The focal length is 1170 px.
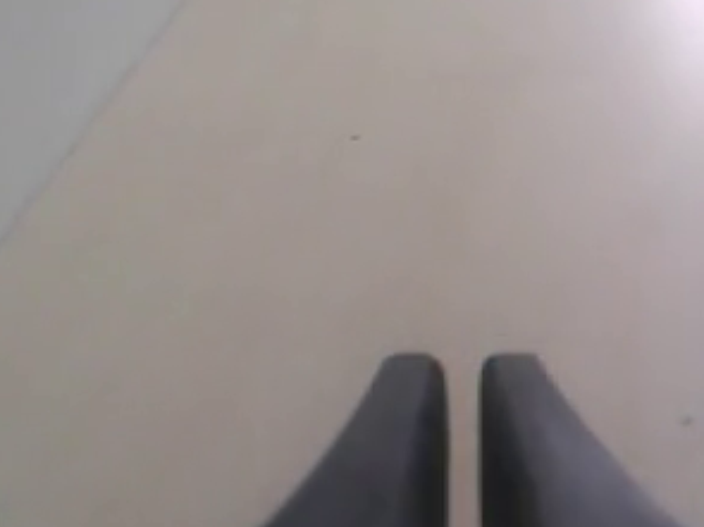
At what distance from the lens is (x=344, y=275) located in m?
0.542

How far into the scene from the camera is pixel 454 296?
51.4 centimetres

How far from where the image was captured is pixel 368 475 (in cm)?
8.9

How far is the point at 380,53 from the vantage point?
27.64 inches

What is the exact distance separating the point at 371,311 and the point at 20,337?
164 millimetres

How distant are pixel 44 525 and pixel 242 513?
0.255 feet

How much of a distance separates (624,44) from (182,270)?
279mm

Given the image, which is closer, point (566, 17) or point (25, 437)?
point (25, 437)

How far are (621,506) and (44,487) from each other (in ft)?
1.406

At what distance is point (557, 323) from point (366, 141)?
18.6 cm

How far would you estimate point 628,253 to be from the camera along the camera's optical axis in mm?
511

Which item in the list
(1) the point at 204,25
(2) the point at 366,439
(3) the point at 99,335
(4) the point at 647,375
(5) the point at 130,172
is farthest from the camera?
(1) the point at 204,25

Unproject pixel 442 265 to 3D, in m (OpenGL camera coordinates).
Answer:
(0.041, -0.001, -0.533)

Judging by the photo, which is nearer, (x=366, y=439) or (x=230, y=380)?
(x=366, y=439)

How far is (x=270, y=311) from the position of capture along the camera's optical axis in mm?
534

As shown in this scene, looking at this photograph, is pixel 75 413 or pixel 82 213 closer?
pixel 75 413

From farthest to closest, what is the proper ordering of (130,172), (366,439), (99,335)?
(130,172) > (99,335) > (366,439)

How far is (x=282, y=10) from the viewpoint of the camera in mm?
776

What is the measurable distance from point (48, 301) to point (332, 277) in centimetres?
13.8

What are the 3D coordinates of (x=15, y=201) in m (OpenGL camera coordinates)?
(-0.173, 0.033, -0.631)

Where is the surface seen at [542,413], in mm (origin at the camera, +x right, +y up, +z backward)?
(16, -13, -99)

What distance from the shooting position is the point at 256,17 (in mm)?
774

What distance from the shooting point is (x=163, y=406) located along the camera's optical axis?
50.2 cm
